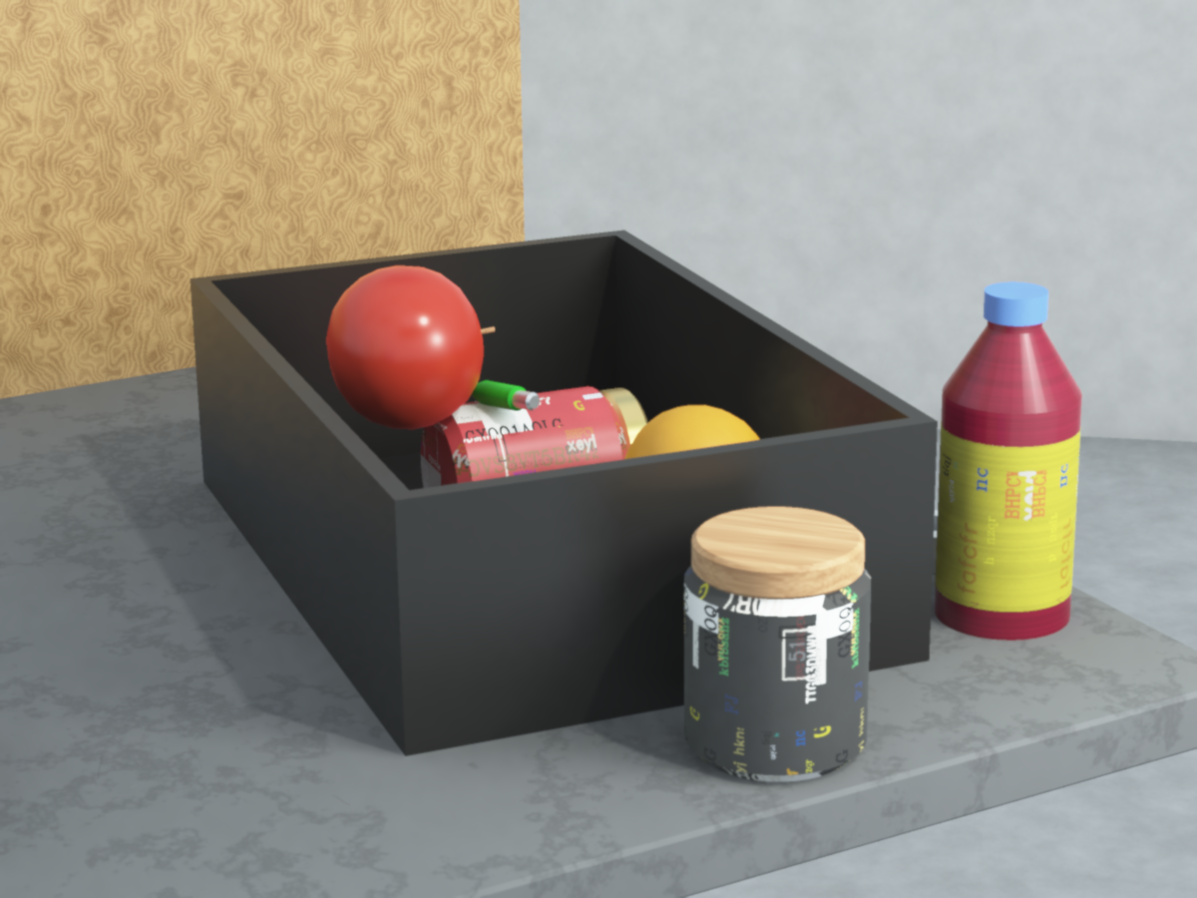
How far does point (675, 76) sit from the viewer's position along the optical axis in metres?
3.706

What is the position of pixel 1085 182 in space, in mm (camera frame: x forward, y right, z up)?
(3646, 695, 380)

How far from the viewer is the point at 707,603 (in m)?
1.077

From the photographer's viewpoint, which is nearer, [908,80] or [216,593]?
[216,593]

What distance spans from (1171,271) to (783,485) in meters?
2.633

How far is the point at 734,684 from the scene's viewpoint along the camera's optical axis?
3.541 ft

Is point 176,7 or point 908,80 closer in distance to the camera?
point 176,7

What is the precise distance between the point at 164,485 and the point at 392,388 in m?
0.234

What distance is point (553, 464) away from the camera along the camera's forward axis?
131.8 centimetres

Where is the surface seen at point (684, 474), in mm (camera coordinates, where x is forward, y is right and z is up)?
(1131, 38, -11)

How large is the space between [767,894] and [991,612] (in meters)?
1.323

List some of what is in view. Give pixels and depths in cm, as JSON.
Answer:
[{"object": "bottle", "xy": [1007, 477], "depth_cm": 120.6}, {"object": "plug", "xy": [505, 396], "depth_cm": 130.8}]

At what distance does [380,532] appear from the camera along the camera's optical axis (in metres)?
1.111

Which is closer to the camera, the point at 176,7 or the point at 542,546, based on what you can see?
the point at 542,546

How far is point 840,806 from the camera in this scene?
3.569 feet

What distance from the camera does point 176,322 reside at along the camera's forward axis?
1.697 meters

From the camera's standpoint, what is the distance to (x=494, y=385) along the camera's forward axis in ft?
4.329

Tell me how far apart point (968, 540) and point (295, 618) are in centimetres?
33.3
